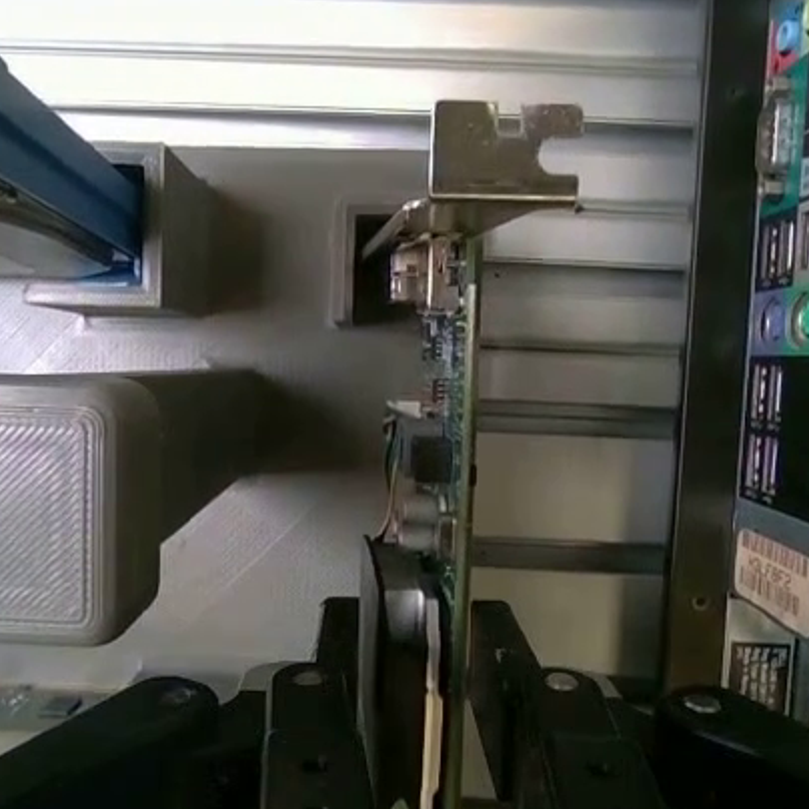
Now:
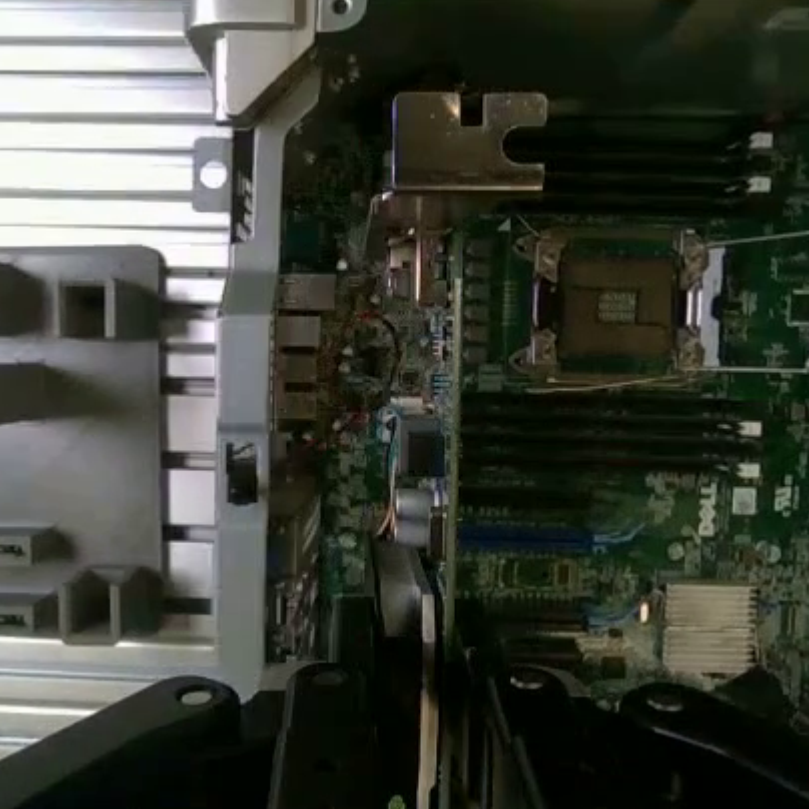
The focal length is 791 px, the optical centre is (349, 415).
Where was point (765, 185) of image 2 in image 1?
out of view
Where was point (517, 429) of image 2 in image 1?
out of view
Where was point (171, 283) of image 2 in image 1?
[503, 227]
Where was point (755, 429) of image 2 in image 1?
out of view
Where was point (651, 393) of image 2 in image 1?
out of view
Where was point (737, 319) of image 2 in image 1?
out of view
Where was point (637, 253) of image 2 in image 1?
out of view
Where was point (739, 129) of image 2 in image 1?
out of view
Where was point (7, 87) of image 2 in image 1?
out of view
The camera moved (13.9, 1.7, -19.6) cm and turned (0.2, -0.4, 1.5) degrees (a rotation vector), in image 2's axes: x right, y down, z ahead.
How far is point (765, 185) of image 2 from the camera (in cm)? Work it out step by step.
In image 1: out of view, so can't triangulate
Estimated depth: about 36.1 cm
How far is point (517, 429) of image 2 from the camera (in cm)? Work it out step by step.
In image 1: out of view, so can't triangulate
Estimated depth: about 39.1 cm
